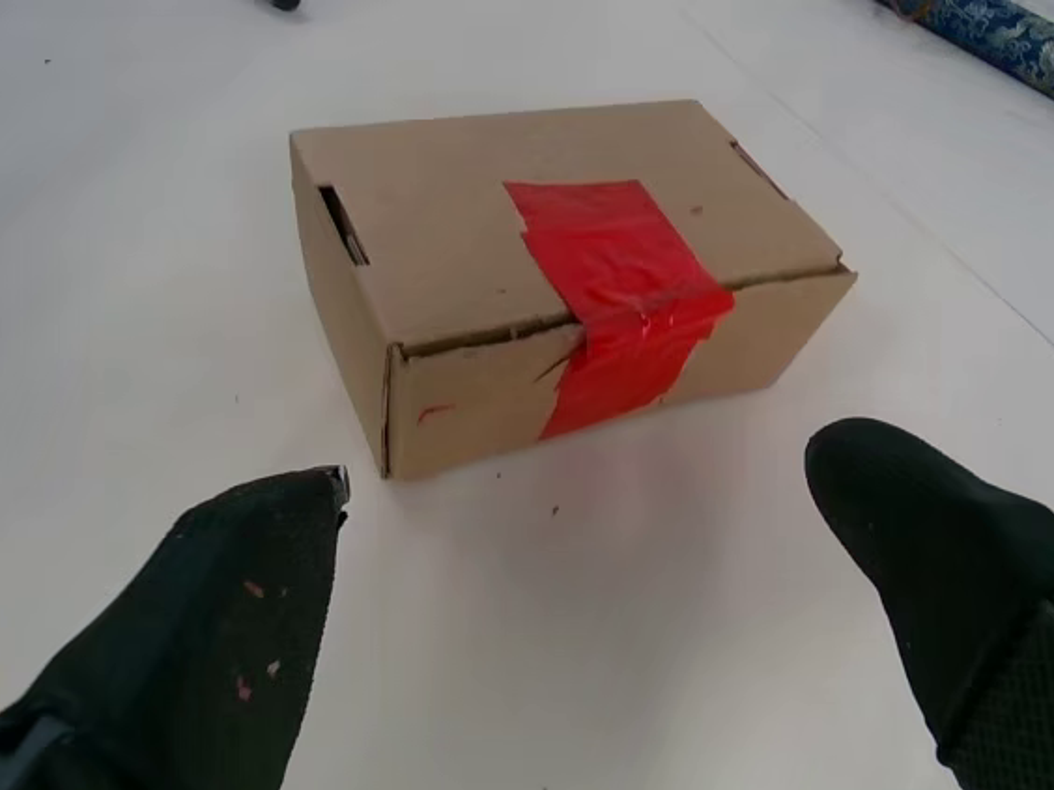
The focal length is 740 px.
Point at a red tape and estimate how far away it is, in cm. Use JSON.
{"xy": [602, 241], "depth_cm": 18.7}
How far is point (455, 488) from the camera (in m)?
0.201
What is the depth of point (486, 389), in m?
0.175
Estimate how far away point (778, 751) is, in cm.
17.7
